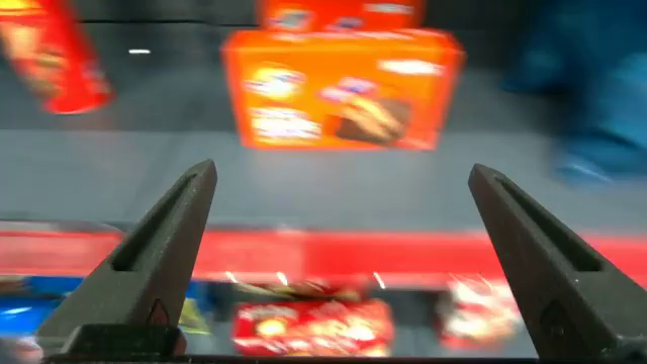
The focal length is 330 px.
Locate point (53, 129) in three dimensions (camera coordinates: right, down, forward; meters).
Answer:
(-0.287, -0.056, 0.353)

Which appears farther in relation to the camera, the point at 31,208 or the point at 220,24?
the point at 220,24

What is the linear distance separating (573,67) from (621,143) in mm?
128

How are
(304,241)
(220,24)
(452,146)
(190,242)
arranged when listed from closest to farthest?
(190,242), (304,241), (452,146), (220,24)

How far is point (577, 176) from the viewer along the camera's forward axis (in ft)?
0.968

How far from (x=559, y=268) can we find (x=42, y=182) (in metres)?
0.380

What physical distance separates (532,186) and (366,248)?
0.540 ft

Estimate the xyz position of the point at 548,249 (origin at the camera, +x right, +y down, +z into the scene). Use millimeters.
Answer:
(57, 17, 83)

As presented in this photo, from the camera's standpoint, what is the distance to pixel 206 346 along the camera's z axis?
58.4 centimetres

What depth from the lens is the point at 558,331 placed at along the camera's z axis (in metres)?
0.078

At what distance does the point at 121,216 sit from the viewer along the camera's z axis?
0.270 meters

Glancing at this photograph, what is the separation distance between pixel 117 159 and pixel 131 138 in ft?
0.111

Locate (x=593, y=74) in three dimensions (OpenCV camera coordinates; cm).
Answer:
(24.1, -9.5, 29.3)

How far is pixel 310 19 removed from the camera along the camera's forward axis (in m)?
0.388

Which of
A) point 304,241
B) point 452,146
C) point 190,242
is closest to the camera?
point 190,242

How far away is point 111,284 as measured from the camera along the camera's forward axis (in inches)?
2.82

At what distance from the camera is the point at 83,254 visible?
270 mm

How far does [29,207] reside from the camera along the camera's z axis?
279 mm

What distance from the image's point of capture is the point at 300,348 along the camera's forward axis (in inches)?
20.16

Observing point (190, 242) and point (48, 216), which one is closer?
point (190, 242)

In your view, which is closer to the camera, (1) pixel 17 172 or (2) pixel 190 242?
(2) pixel 190 242

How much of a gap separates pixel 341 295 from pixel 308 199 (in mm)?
319

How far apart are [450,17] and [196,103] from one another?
0.337m
